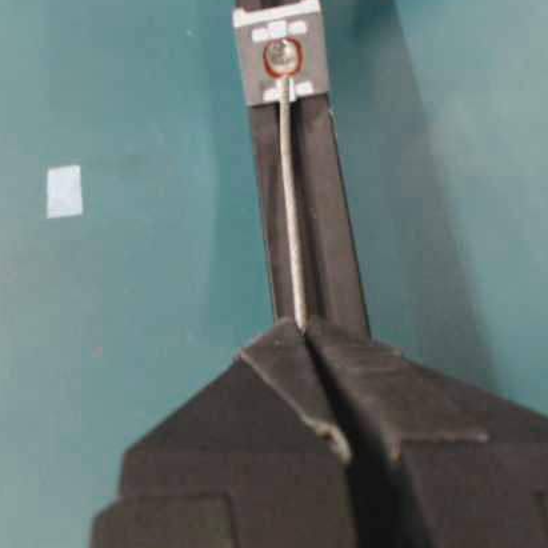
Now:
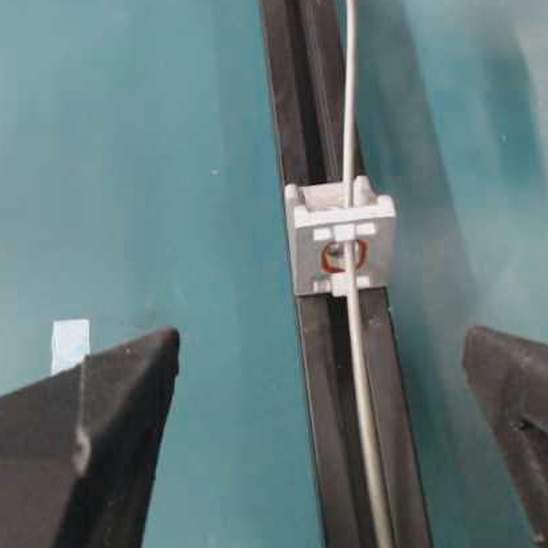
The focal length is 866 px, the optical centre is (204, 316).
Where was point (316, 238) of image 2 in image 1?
[255, 39]
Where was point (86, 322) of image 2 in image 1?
[76, 168]
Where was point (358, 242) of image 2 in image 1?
[292, 41]
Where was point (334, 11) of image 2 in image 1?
out of view
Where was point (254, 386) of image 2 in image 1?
[224, 210]
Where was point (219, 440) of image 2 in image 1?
[194, 257]
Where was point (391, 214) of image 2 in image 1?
[316, 9]
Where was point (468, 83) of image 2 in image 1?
out of view
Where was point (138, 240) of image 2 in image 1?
[120, 97]
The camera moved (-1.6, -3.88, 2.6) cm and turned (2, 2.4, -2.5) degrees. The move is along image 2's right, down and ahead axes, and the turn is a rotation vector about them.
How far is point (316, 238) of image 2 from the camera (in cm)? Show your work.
Same point in image 1: (255, 39)
Lens distortion: small
Corrected for the turn = (255, 39) rotated by (-2, -2.4, 2.5) degrees = (230, 74)
Parallax in y = 74 − 238 = -164 px
Pixels from centre = 74 − 316 = -242 px
Depth = (focal length × move down − pixels from centre × move ahead) ÷ parallax = (866 × (-3.88) − (-242) × 2.6) ÷ (-164) = (-3360.08 − (-629.2)) ÷ (-164) = -2730.88 ÷ (-164) = 16.7 cm
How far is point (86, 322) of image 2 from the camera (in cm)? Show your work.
Same point in image 1: (76, 168)
Lens distortion: small
Corrected for the turn = (76, 168) rotated by (-2, -2.4, 2.5) degrees = (45, 192)
Parallax in y = 192 − 322 = -130 px
Pixels from centre = 192 − 316 = -124 px
Depth = (focal length × move down − pixels from centre × move ahead) ÷ parallax = (866 × (-3.88) − (-124) × 2.6) ÷ (-130) = (-3360.08 − (-322.4)) ÷ (-130) = -3037.68 ÷ (-130) = 23.4 cm
